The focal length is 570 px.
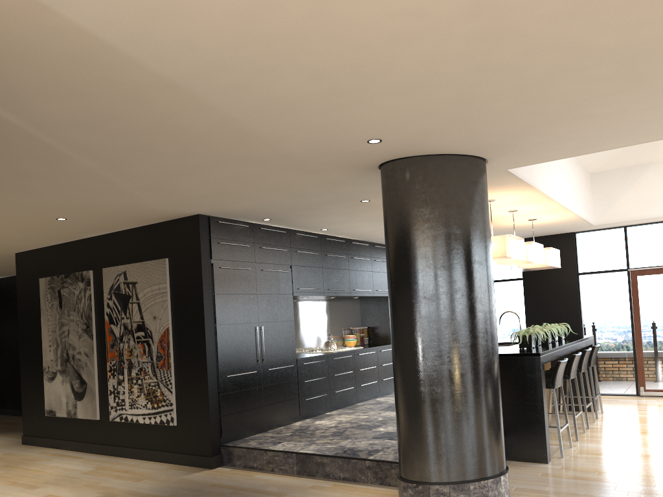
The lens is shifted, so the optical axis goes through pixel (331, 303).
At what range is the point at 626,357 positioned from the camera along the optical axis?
30.3 feet

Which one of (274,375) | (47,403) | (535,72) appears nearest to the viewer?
(535,72)

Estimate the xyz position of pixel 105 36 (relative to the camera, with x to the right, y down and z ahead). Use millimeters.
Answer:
(-936, -1104, 2365)

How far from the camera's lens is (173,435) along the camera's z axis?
6403mm

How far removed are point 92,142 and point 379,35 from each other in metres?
2.10

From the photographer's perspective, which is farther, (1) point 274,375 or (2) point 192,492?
(1) point 274,375

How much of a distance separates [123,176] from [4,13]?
2409 millimetres

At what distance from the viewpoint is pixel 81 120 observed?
129 inches

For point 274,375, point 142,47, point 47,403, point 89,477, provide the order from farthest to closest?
point 47,403, point 274,375, point 89,477, point 142,47

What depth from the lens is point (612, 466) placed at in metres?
5.27

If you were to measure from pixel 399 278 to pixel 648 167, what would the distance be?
6.10 metres

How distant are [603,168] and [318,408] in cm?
567

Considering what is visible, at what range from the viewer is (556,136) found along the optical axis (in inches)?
162

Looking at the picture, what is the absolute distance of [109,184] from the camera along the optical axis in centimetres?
472

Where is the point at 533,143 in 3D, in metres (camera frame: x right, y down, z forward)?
(1.51, -1.20, 4.27)

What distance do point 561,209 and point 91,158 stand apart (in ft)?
18.5

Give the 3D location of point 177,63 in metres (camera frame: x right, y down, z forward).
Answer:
(-0.71, -1.11, 2.65)

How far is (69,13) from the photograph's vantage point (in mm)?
2184

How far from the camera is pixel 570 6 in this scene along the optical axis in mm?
2344

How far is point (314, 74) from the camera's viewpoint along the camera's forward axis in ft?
9.33

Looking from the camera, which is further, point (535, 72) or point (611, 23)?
point (535, 72)

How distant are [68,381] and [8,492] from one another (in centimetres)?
201
